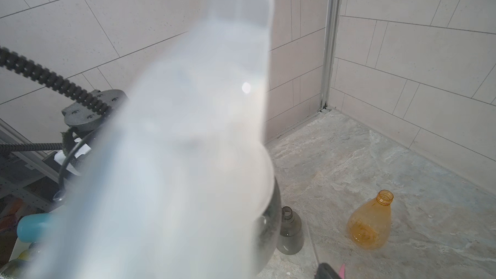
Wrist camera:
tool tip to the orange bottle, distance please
44.7 centimetres
